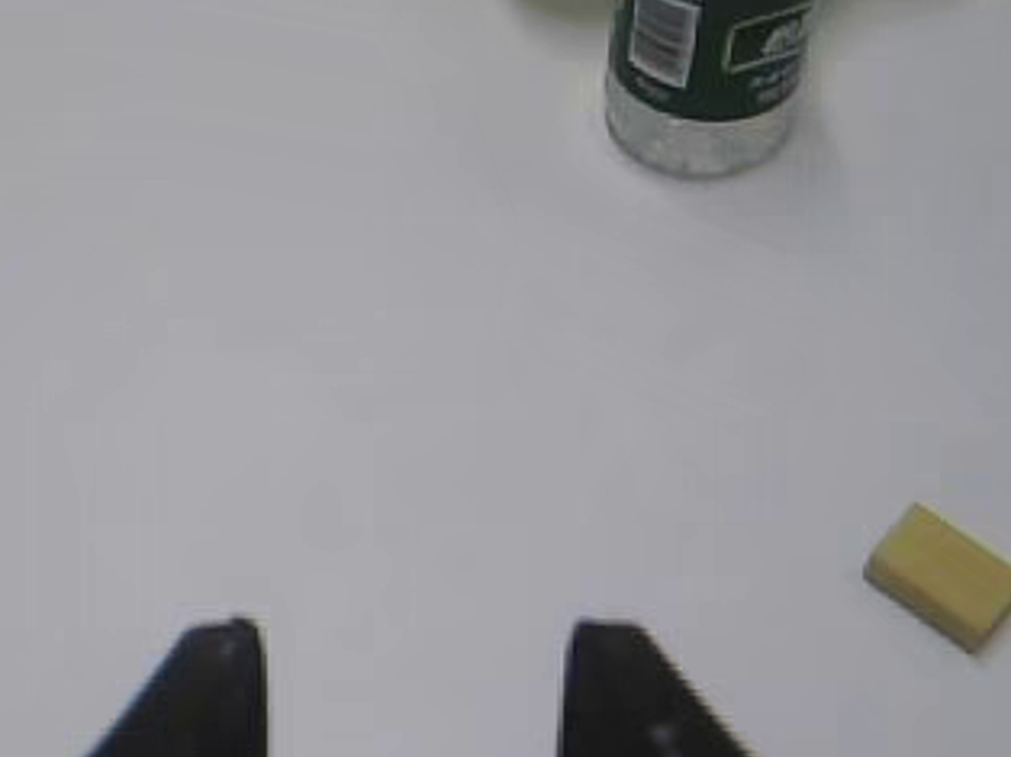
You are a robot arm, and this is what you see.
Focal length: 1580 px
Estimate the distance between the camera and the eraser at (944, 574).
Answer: 38.5 centimetres.
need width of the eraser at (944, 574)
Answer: 2.3 centimetres.
